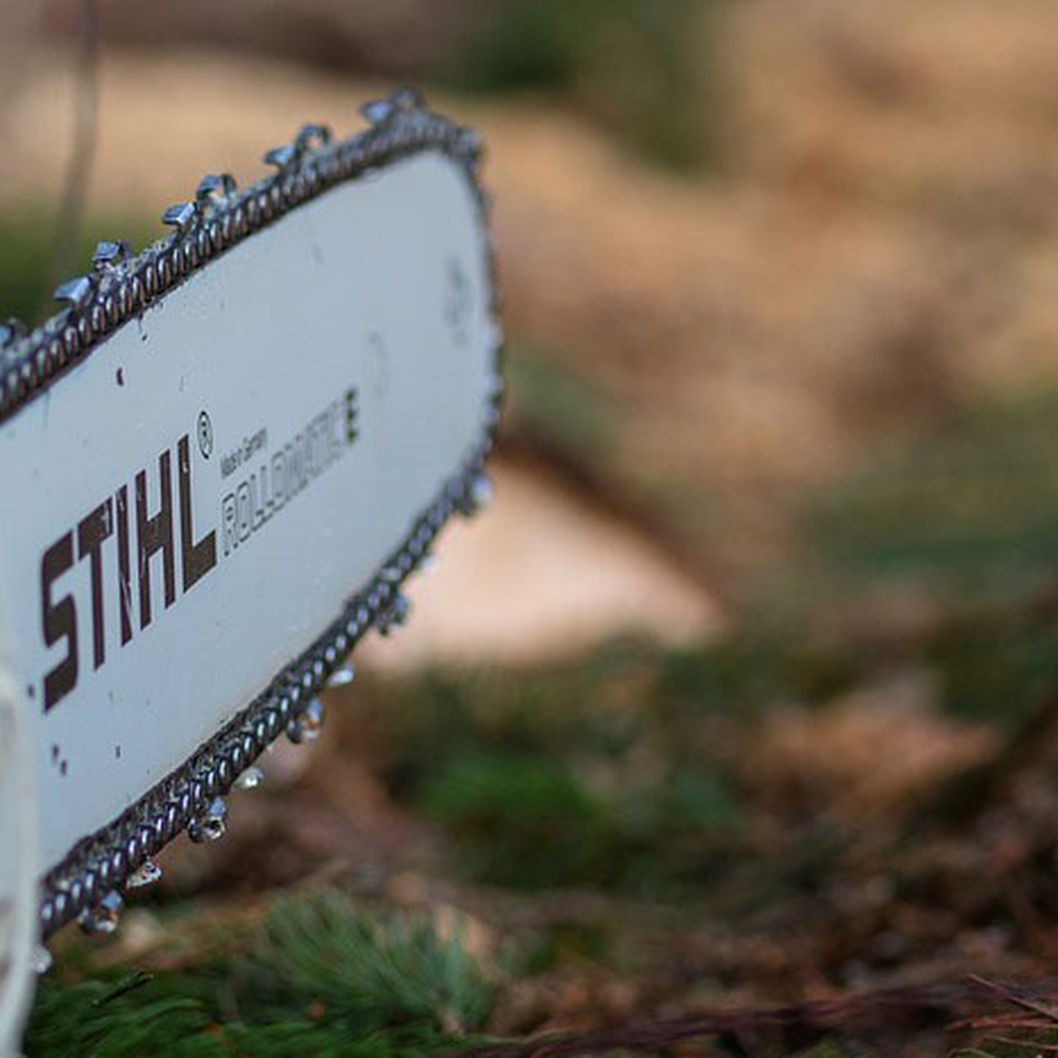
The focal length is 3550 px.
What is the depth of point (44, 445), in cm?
51.4
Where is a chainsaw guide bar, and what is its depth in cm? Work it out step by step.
Location: (268, 472)
Edge pixels: (44, 934), (411, 98)
Apparent span = √((411 - 44)² + (934 - 98)²) = 913 px
Actual span ≈ 14.6 cm
Distance from the camera = focal length × actual span / apparent span = 3550 × 14.6 / 913 = 56.8 cm
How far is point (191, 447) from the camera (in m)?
0.55
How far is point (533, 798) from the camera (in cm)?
80.9
